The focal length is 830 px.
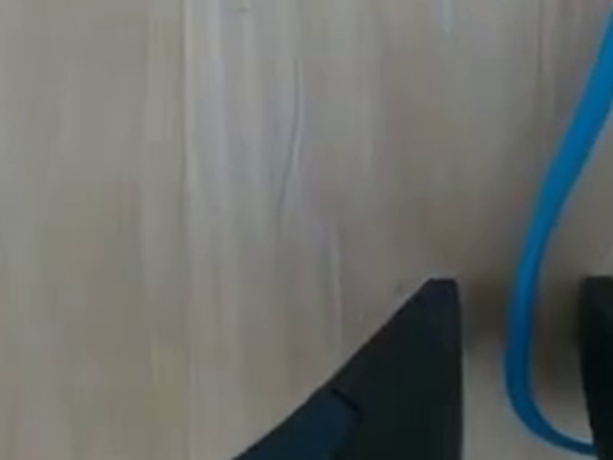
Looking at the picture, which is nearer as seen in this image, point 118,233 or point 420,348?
point 420,348

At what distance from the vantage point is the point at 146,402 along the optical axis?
0.106 meters

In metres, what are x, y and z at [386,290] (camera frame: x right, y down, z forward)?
(0.010, 0.007, 0.100)

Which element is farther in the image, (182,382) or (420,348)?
(182,382)

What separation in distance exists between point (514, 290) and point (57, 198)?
0.056 meters

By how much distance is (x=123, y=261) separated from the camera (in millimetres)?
104

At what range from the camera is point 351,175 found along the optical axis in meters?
0.098

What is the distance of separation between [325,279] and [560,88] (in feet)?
0.118

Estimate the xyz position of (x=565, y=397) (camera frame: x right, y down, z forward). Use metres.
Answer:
(0.032, 0.020, 0.099)

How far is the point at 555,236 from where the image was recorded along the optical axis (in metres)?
0.096

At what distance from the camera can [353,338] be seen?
0.101m

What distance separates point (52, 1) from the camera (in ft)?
0.329

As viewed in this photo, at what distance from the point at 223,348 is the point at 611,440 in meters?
0.046

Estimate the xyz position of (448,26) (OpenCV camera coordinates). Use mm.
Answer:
(16, -24, 94)

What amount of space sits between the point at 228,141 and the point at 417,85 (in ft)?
0.076

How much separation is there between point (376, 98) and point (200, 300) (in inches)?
1.26

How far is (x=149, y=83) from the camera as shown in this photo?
0.328 ft

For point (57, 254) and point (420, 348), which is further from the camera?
point (57, 254)

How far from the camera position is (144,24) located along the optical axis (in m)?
0.099

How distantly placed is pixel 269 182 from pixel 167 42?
2.0cm

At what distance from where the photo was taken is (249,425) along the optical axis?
4.14 inches
